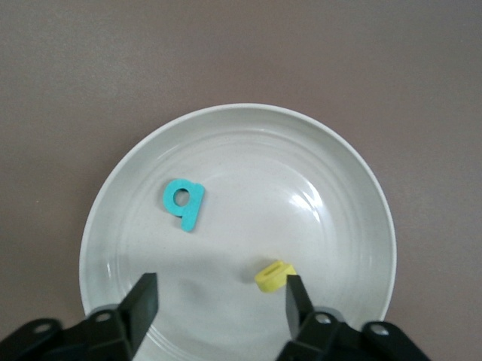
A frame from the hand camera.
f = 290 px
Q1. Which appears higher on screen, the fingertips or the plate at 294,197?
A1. the plate at 294,197

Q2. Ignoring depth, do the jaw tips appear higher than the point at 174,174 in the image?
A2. no

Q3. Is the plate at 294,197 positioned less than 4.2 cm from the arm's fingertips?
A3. no

